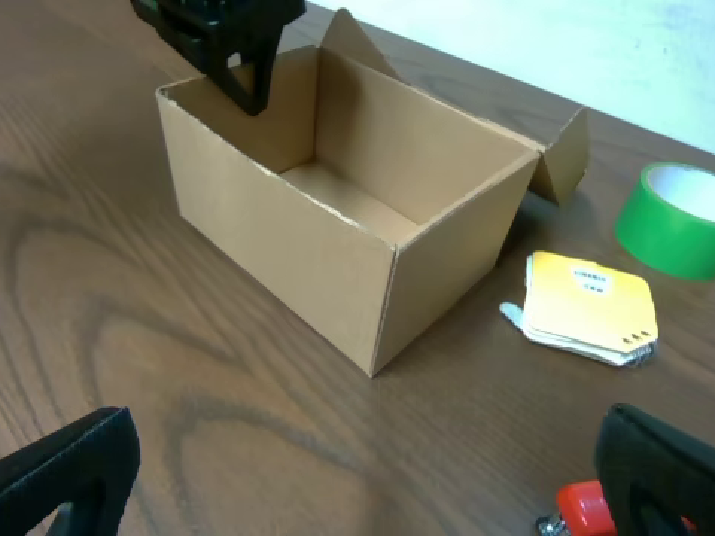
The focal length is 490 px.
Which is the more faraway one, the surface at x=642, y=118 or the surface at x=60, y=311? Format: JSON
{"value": "surface at x=642, y=118"}
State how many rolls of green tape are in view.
One
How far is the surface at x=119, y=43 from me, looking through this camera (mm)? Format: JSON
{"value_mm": 611}
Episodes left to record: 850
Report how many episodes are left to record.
850 episodes
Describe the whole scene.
An open, empty cardboard box sits on a brown wood-grain table, with a black gripper part reaching over its far left corner. To the right are a roll of green tape, a flat yellow item stacked on white layers, and a partly hidden red object with a metal tip. Dark gripper fingers show at the lower left and lower right edges.
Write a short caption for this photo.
An open cardboard box on a wooden table beside a few small colorful items.
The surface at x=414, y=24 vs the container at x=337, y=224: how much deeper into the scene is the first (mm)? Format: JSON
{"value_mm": 473}
